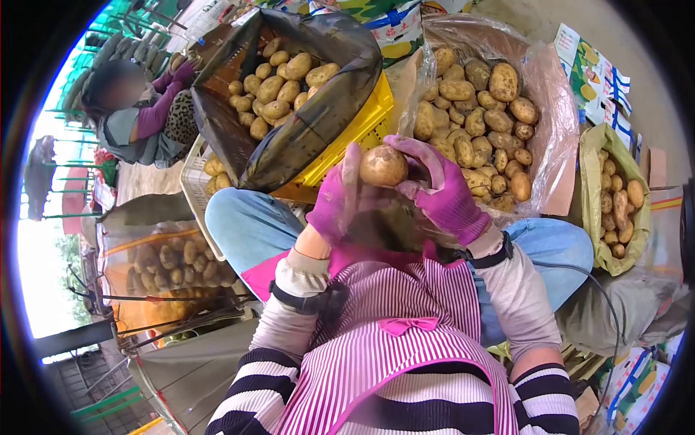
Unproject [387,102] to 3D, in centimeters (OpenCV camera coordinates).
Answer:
(7.5, -33.4, 48.8)

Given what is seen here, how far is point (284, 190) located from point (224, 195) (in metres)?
0.23

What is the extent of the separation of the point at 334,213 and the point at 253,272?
0.21m

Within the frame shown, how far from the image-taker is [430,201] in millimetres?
260

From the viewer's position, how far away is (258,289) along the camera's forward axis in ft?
1.28

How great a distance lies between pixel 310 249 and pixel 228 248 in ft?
0.64

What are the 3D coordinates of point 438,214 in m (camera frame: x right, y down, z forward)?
(0.098, -0.025, 0.256)

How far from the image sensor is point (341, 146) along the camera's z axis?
552 millimetres

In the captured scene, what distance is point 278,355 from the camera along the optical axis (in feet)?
0.91

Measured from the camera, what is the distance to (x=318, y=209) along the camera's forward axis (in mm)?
282

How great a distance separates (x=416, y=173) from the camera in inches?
12.12

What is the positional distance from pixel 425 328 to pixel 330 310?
0.496ft

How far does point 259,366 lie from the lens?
0.23 metres

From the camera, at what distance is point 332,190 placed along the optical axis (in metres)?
0.28

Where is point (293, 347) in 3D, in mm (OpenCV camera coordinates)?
(-101, 176, 306)

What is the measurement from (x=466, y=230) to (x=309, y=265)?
0.21 meters

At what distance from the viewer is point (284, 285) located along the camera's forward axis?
0.30 metres
